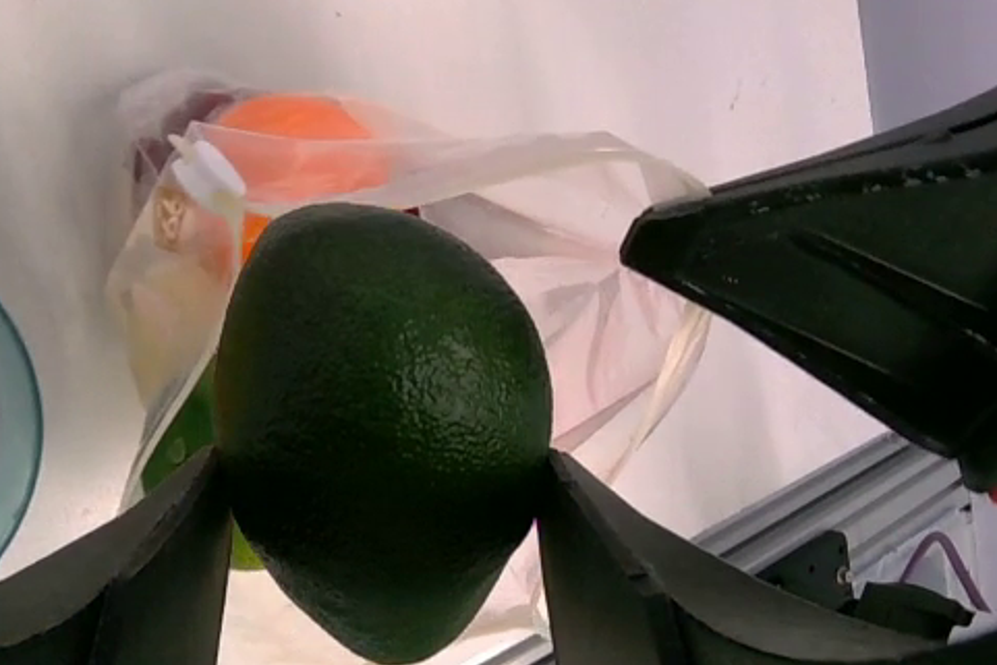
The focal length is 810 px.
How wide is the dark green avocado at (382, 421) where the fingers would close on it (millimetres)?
54
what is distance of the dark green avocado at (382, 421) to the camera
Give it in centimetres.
11.6
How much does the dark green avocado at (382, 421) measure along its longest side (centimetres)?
7.8
